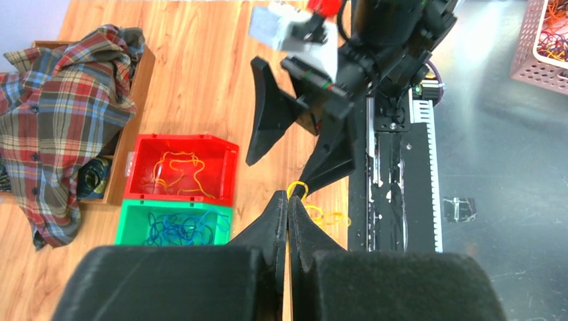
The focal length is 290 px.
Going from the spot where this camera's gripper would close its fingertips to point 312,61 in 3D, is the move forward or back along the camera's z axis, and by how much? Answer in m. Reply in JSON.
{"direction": "forward", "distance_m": 0.099}

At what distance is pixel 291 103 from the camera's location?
320 mm

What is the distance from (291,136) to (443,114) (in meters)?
0.313

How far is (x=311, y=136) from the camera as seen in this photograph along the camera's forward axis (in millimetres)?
587

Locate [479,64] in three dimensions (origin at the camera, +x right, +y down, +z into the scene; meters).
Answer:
(0.408, -0.212, 0.611)

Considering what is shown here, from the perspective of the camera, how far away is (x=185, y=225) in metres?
0.543

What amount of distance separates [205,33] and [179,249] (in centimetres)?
73.7

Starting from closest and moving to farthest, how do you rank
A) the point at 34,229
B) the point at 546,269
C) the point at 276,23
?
1. the point at 276,23
2. the point at 546,269
3. the point at 34,229

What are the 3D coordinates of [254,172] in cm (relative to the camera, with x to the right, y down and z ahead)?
(-6.9, 1.9, 57.4)

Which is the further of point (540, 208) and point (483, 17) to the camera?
point (483, 17)

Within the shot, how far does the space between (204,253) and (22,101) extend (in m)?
0.623

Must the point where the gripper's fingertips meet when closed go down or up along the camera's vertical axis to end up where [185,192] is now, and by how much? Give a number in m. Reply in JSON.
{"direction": "down", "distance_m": 0.038}

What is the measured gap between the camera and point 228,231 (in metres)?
0.511

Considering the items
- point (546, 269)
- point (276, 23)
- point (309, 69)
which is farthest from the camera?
point (546, 269)

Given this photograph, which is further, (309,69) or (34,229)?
(34,229)

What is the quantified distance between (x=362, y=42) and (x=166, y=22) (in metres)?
0.596

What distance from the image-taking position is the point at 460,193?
0.535 meters

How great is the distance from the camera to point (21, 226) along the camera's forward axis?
1.874 ft

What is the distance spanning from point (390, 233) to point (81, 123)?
0.562m

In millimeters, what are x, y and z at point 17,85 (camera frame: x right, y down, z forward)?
(-469, -135, 495)

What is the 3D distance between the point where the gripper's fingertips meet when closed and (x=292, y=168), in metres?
0.422

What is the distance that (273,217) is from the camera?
4.20 inches

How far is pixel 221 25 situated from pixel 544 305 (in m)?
0.836

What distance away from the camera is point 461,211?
526mm

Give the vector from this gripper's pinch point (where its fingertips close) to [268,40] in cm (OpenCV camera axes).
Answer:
(-1.5, -11.2, 6.9)

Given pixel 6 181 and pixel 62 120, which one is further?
pixel 6 181

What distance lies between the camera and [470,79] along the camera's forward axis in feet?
1.977
